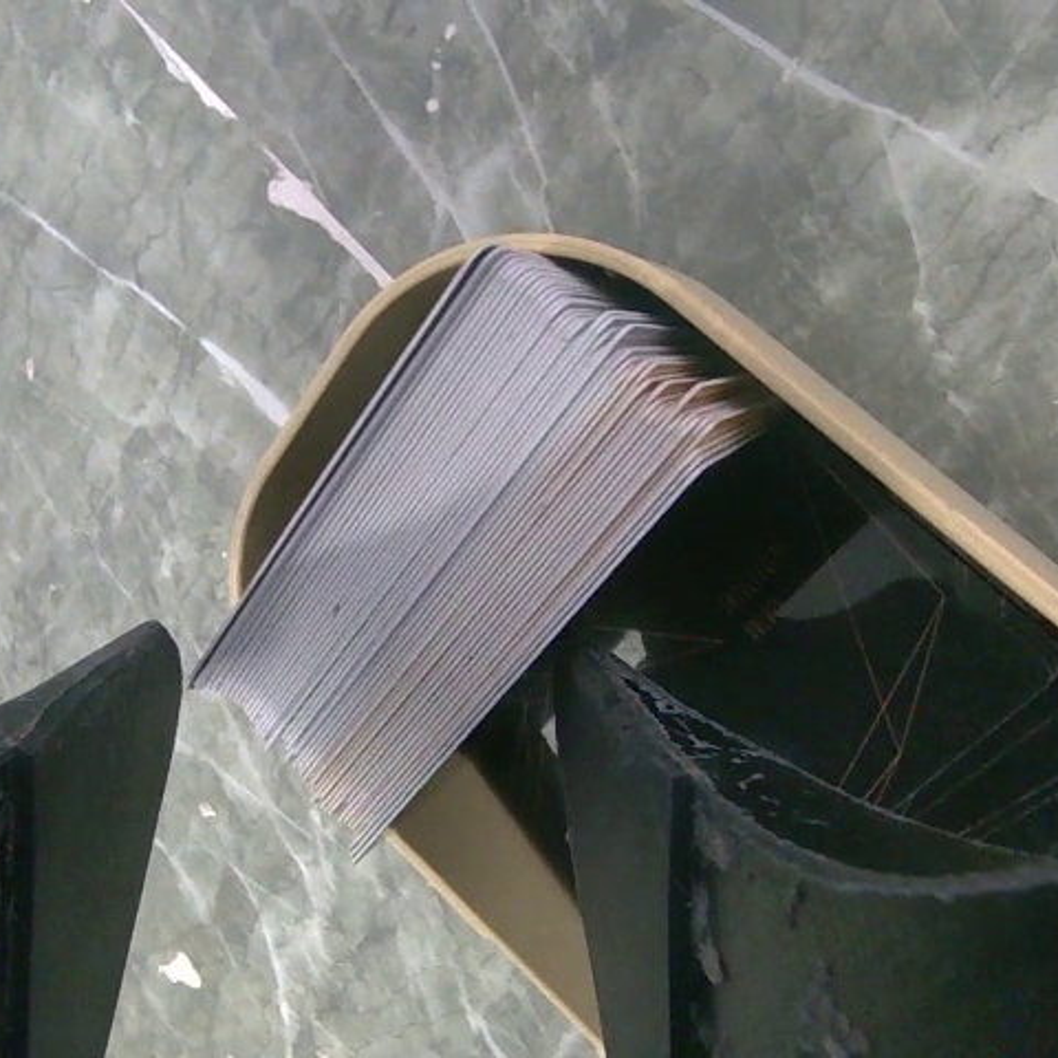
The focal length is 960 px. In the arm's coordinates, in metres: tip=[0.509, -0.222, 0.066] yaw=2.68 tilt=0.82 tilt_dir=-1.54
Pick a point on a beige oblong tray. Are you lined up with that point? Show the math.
Beige oblong tray: at (461, 838)
Going straight down, the gripper lands at: (364, 646)
Error right in the image ≈ 0.009 m
Error up in the image ≈ -0.040 m
Image right, in the arm's axes = (cos(yaw), sin(yaw)) = (cos(2.68), sin(2.68)) = (-0.895, 0.445)
Image up, in the arm's axes = (-sin(yaw), cos(yaw)) = (-0.445, -0.895)
Move = error right × image right + error up × image up = 0.009 × (-0.895, 0.445) + (-0.040) × (-0.445, -0.895) = (0.010, 0.040) m
New position = tip + move = (0.509, -0.222) + (0.010, 0.040) = (0.519, -0.182) m
Length of the move = √(0.010² + 0.040²) = 0.041 m
Lined up (within 0.02 m)? 0.041 ≥ 0.02, so no
